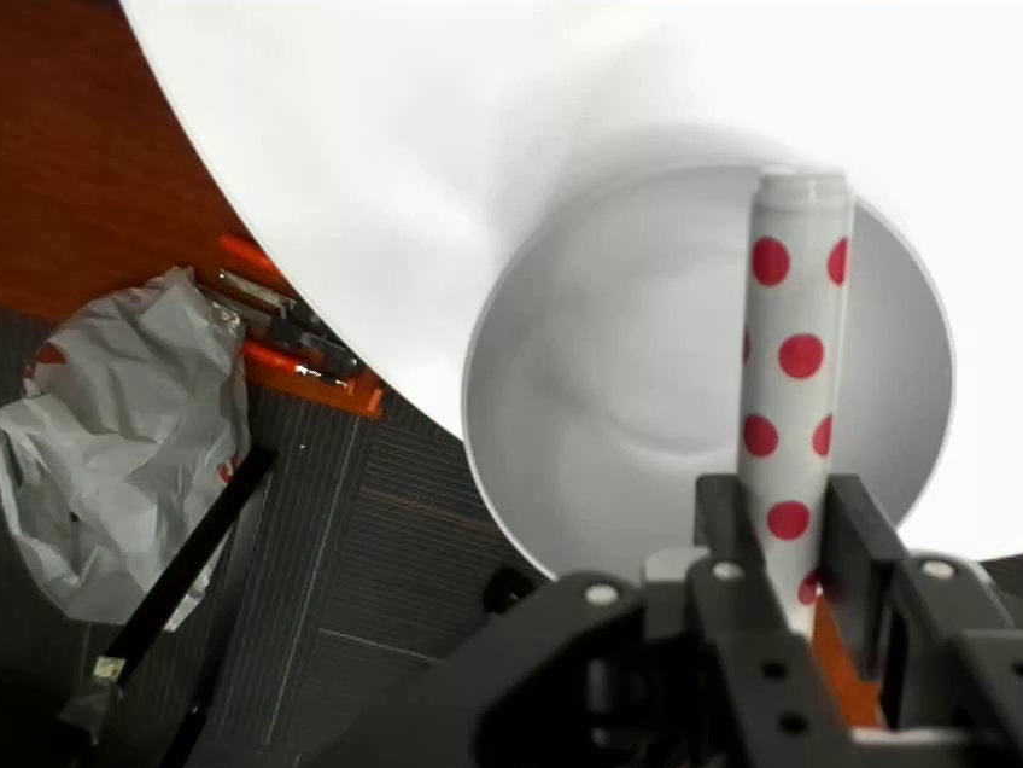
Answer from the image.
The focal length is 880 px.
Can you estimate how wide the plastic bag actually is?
237 mm
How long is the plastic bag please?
350 mm
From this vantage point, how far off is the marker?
152 mm
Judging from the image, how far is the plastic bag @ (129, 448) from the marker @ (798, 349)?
912 mm
